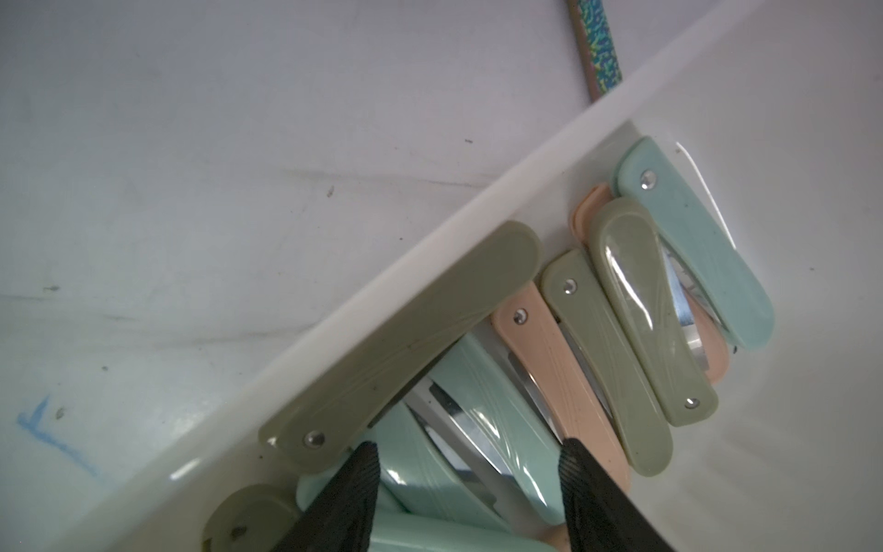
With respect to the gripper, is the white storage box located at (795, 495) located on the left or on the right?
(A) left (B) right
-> B
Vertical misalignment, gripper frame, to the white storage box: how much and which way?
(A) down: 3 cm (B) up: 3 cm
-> A
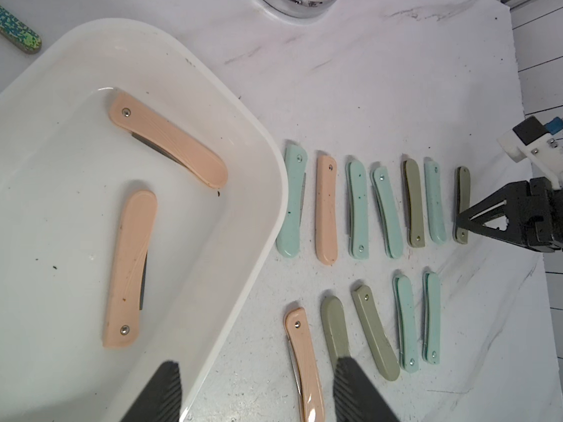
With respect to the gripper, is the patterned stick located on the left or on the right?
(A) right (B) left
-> B
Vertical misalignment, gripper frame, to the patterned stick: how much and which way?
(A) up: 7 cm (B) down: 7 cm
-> A
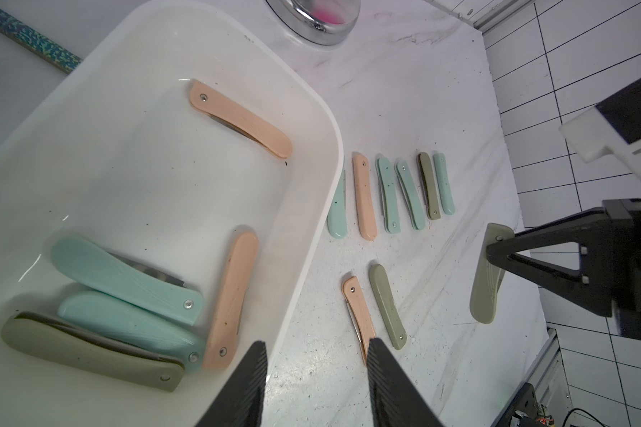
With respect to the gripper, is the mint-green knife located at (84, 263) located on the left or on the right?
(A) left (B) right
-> A
